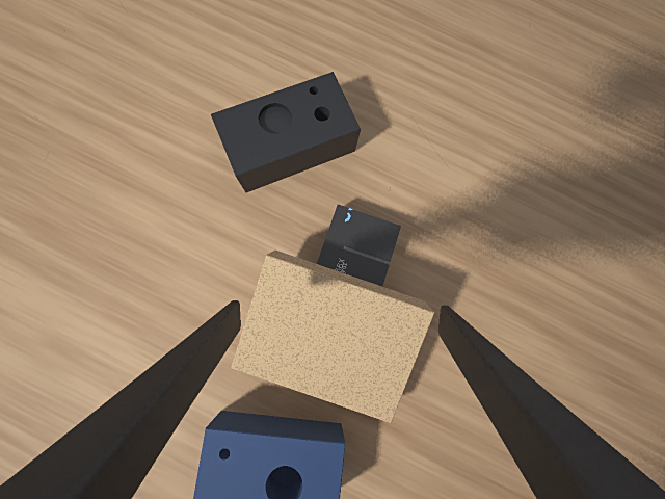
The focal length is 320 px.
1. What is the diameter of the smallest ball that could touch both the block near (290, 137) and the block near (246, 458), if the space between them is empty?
0.145 m
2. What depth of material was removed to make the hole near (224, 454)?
0.005 m
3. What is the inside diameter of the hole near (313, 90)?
0.006 m
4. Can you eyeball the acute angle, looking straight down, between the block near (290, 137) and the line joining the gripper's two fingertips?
25 deg
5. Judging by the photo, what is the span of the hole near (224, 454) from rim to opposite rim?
0.006 m
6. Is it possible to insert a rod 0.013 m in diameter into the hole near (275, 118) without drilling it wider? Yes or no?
yes
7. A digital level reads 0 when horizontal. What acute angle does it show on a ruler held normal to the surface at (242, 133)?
90 deg
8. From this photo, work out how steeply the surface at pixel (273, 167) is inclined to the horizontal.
89 deg
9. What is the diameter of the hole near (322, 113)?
0.010 m
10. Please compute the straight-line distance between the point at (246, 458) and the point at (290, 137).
0.189 m
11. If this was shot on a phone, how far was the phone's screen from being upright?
80 deg
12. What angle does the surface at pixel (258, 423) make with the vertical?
0 deg
